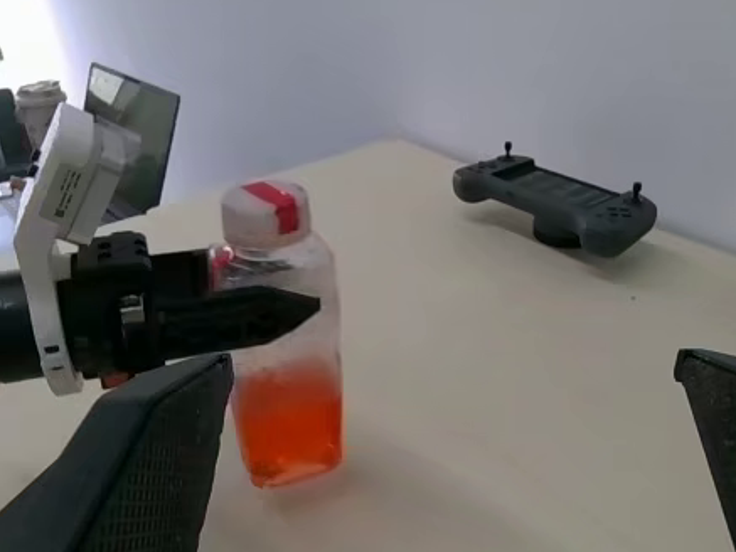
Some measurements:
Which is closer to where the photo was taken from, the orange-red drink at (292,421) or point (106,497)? Point (106,497), I think.
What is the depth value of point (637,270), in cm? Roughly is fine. Somewhere near 62 cm.
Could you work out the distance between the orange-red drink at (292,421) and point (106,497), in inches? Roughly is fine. It's about 12 in.
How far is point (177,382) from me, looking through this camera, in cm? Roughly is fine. 8 cm or so.
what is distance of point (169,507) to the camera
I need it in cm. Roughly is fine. Depth: 8 cm.
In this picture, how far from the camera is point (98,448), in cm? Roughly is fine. Depth: 7 cm.
